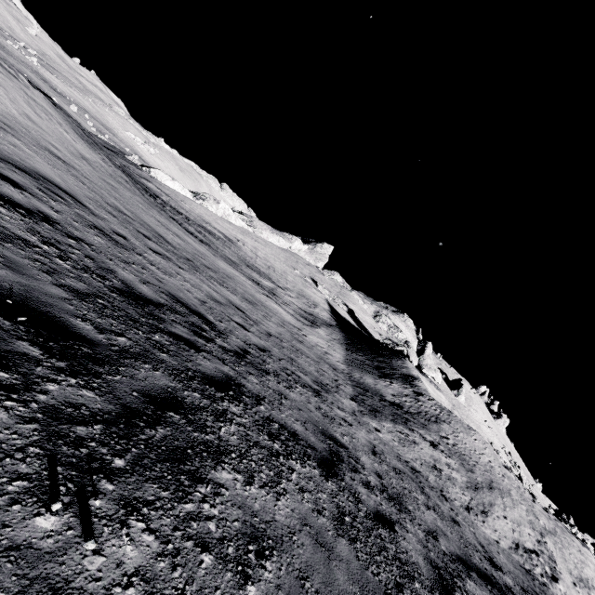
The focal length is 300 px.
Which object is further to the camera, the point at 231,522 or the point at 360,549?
the point at 360,549

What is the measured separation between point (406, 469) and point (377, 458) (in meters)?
2.25

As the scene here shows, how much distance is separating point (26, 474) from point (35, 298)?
6.62 ft

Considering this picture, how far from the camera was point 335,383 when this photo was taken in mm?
12258

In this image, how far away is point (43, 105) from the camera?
38.3 feet

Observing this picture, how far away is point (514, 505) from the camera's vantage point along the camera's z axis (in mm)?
14148

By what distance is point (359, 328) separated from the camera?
36906 mm

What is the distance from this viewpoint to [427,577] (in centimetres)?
395

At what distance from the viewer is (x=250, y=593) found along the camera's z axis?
178cm

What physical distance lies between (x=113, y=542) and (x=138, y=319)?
3.20m

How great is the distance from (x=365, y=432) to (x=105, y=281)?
27.3ft

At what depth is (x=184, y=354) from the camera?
4.25 metres

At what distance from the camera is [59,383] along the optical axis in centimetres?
211

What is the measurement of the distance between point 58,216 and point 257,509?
19.1ft

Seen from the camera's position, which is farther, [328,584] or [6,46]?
[6,46]

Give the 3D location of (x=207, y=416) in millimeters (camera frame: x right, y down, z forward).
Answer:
(-958, 1265, 3176)

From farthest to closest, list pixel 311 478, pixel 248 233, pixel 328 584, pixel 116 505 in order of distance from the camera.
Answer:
pixel 248 233, pixel 311 478, pixel 328 584, pixel 116 505

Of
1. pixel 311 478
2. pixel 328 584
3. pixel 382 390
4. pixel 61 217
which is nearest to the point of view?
pixel 328 584

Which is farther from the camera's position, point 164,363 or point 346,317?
point 346,317

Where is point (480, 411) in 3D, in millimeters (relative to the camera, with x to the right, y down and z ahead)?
(34637, 21593, 56406)

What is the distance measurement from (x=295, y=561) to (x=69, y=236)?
553 centimetres

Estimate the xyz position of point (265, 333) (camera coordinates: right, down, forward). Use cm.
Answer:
(-115, 129, 1069)

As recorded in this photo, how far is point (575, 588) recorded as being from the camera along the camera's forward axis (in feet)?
37.8
